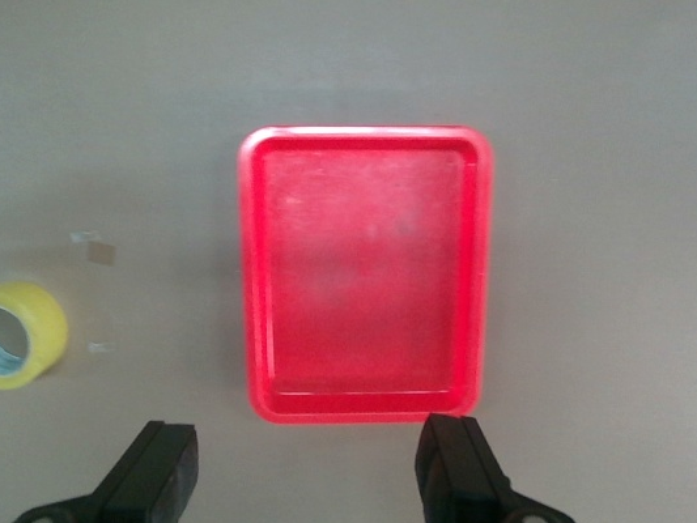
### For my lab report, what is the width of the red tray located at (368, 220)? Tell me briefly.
10 in, roughly.

